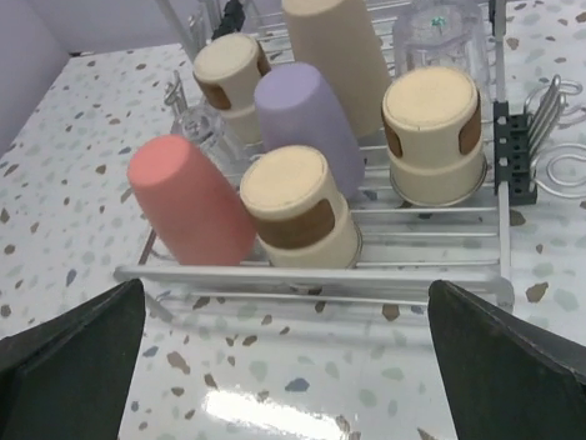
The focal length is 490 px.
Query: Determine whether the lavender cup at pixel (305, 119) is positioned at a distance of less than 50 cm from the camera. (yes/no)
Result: yes
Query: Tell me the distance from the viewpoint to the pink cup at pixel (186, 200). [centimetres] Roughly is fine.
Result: 36
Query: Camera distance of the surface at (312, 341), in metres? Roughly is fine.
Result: 0.41
